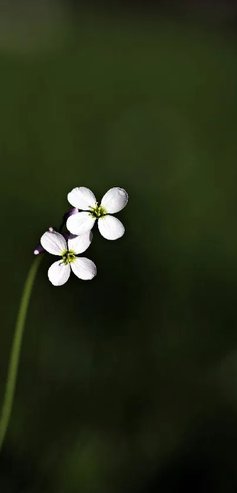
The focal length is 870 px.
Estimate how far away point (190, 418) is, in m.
0.29
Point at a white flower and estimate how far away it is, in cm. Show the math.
Position in the image: (97, 211)
Endpoints: (68, 217), (123, 208)
Apparent span = √((123 − 68)² + (217 − 208)²) = 56 px
Real span ≈ 1.4 cm
Distance = focal length × real span ÷ apparent span = 870 × 1.4 ÷ 56 = 21.8 cm
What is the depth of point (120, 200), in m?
0.22
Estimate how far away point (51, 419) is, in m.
0.28
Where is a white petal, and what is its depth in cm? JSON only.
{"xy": [82, 198], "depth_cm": 22.1}
